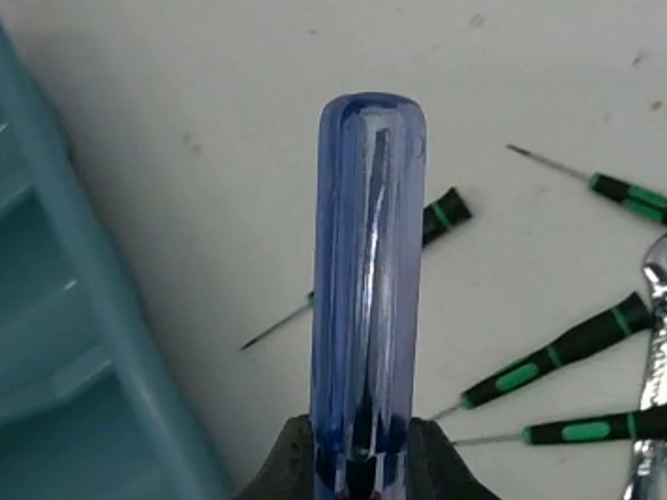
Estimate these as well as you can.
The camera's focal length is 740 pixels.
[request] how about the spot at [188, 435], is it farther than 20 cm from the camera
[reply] yes
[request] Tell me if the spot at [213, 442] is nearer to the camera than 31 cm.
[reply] no
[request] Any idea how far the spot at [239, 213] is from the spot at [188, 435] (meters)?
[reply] around 0.161 m
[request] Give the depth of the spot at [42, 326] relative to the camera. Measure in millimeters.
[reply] around 455 mm
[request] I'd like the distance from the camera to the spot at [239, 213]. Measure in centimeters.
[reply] around 44.0 cm
